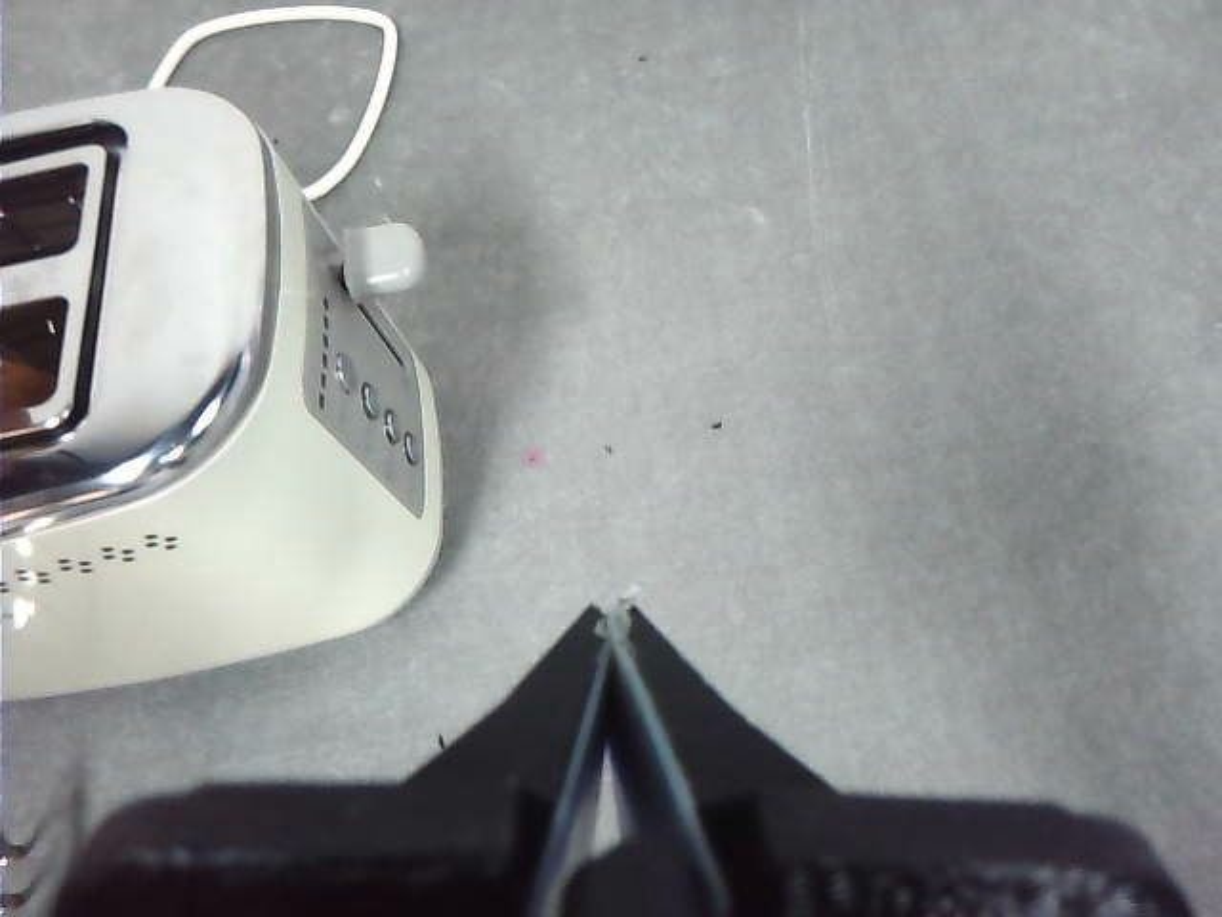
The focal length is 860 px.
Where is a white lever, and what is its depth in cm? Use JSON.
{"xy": [382, 256], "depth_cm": 30.2}
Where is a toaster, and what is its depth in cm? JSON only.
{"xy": [209, 480], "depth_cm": 23.9}
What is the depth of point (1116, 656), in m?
0.344
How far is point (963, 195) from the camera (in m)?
0.440
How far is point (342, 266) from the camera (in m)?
0.309
